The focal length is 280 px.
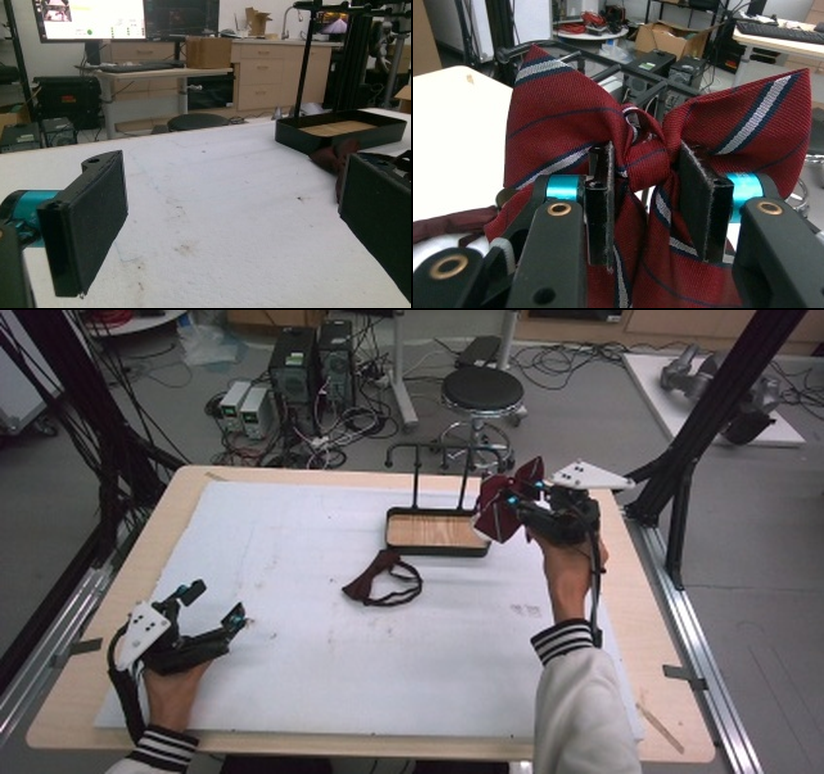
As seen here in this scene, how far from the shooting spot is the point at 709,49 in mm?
2512

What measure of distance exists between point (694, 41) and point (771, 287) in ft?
8.379

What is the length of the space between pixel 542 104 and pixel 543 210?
0.044 metres

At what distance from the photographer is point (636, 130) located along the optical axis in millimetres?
106

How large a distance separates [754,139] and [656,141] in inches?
1.28

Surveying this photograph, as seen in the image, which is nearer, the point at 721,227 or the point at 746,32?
the point at 721,227

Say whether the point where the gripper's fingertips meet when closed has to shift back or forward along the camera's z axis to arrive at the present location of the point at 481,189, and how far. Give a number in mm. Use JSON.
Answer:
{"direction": "forward", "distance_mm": 246}

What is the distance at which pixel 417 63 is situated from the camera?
168.8 centimetres

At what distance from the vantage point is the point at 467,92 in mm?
558

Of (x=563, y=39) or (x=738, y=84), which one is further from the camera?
(x=563, y=39)

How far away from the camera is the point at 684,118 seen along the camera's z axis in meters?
0.097

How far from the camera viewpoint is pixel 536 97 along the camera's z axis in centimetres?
9.7

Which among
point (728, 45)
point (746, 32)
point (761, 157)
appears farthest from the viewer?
point (728, 45)

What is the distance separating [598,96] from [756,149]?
0.057 meters

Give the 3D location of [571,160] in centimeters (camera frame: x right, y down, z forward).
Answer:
(-1.7, 0.2, 10.1)

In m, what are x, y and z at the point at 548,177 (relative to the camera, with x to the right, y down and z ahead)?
(-0.021, 0.007, 0.083)

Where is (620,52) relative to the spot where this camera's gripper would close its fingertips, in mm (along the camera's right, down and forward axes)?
(10, -978, 2532)

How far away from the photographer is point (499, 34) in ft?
4.137

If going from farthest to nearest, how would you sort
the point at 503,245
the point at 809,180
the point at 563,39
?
the point at 563,39 → the point at 809,180 → the point at 503,245

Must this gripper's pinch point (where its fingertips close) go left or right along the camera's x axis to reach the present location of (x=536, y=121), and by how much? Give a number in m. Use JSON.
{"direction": "left", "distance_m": 0.037}

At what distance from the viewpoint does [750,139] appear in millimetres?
93

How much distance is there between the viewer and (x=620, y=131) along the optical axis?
9.7 cm

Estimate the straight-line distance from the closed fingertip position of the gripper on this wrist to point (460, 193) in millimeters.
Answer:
319

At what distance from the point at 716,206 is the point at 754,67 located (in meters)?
1.729

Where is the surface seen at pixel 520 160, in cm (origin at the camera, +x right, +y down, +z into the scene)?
(-3.6, 0.2, 10.3)

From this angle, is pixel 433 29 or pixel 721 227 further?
pixel 433 29

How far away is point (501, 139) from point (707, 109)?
1.362 feet
